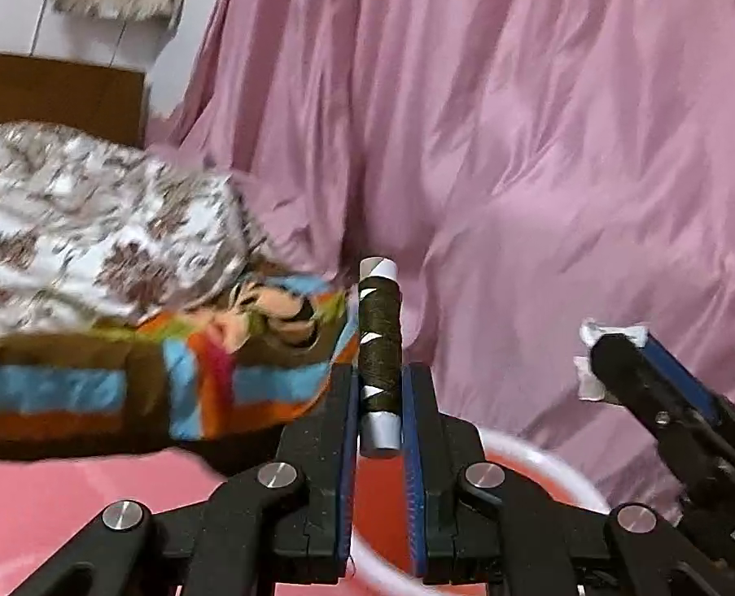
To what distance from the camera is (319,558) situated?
6.7cm

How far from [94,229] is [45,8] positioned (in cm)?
192.1

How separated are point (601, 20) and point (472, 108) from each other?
1.071 feet

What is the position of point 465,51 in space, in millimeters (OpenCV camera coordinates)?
(205, -511, 940)

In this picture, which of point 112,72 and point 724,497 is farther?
point 112,72

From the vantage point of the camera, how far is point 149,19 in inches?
86.54

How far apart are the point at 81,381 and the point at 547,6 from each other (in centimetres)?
101.0

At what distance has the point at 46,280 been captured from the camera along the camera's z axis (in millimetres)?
731

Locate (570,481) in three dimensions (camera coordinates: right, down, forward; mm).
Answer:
(218, 204, 486)

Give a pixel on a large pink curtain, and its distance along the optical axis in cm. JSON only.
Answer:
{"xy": [535, 68], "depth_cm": 81.1}

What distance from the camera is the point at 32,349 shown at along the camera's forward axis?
55.9cm

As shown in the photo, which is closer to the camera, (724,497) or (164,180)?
(724,497)

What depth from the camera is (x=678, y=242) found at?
561 millimetres

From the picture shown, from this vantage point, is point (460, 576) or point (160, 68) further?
point (160, 68)

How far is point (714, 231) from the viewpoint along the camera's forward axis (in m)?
0.536

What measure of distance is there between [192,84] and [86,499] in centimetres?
186.4

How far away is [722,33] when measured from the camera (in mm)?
566

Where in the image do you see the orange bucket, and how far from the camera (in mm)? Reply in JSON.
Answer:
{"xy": [383, 512], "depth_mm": 505}

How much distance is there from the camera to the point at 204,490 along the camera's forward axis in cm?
35.8
